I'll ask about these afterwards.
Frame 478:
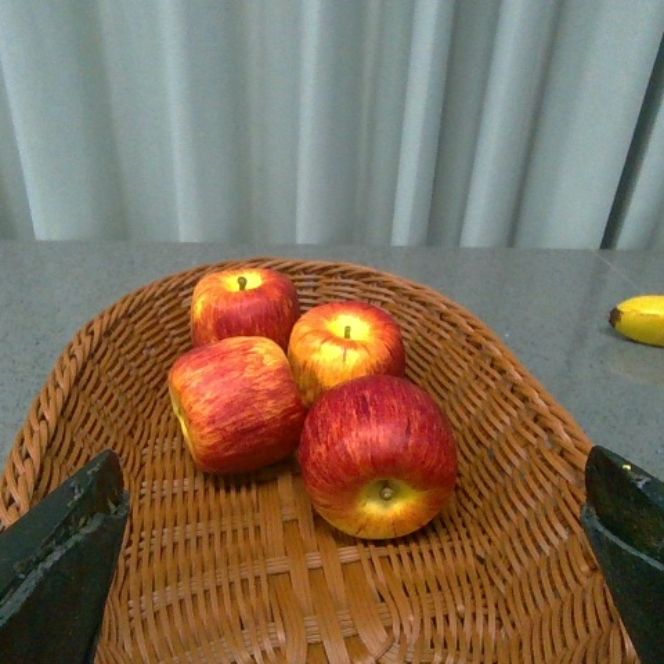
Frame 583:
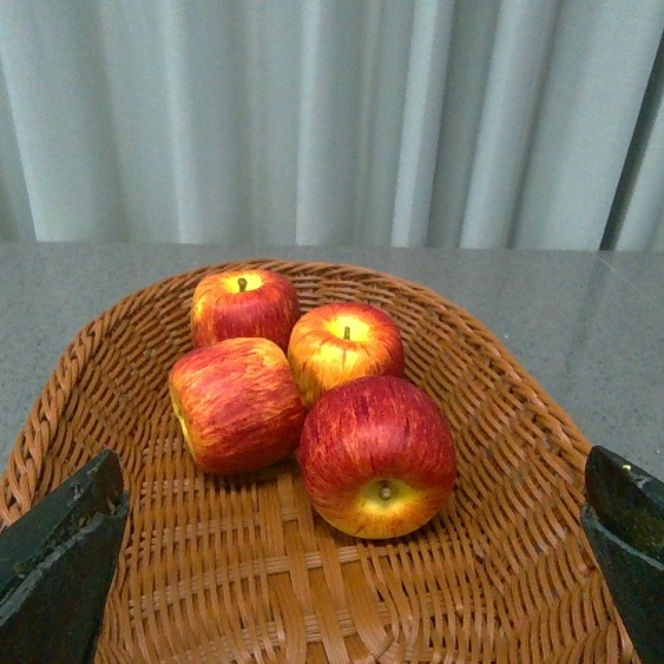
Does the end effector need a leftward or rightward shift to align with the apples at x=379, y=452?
right
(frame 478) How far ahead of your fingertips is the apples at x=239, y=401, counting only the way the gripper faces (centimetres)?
13.1
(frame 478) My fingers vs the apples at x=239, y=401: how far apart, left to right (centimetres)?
left 3.4
